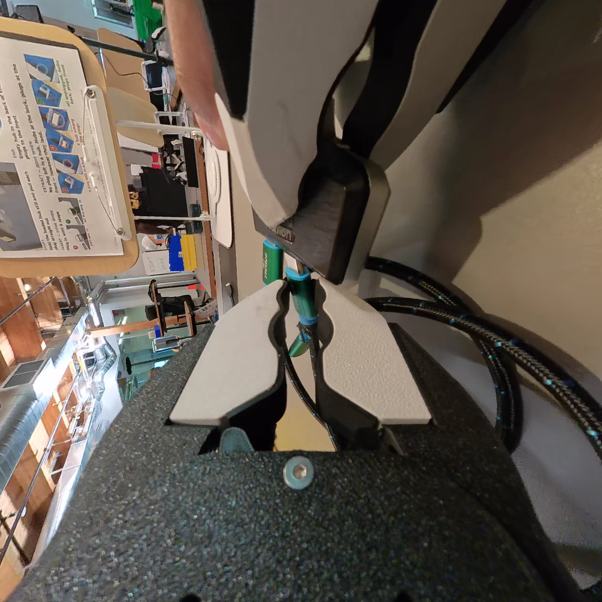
Question: how far is the spot at pixel [354, 118] from the spot at pixel [225, 300] in real life
Answer: 48.2 centimeters

Question: Between the spot at pixel [575, 206] and the spot at pixel [193, 314], what's the distance?
Answer: 457.9 centimeters

Question: How far does the camera sit from the spot at pixel [193, 314]?
Answer: 423.9 centimeters

Question: Check whether the distance from the camera to the spot at pixel [225, 300] is below 29 centimeters.
Answer: no

Question: How far away does the spot at pixel [575, 206] sit from the point where this was shot?
Answer: 7.6 centimeters

